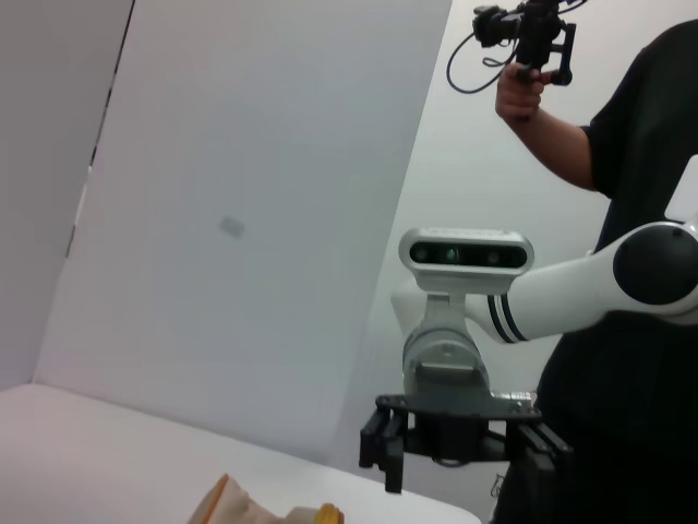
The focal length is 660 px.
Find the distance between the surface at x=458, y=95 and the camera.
149.9cm
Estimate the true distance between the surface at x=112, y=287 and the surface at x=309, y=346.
27.0cm
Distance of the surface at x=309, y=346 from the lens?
86.3cm
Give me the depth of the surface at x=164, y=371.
86.8cm
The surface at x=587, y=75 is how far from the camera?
145.5cm
